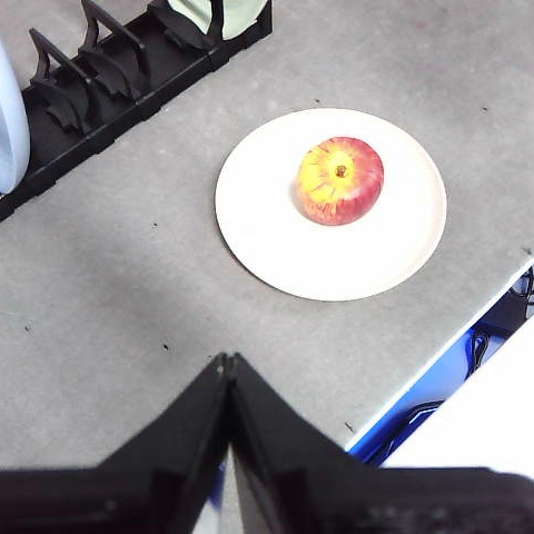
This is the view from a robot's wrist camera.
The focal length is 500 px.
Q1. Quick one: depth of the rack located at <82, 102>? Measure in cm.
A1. 52.8

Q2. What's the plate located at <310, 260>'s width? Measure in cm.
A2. 20.7

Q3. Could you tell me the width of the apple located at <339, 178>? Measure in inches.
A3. 2.9

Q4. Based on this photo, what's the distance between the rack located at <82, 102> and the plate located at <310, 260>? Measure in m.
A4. 0.291

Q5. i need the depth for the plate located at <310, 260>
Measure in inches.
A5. 17.5

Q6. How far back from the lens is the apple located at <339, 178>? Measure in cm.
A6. 43.0

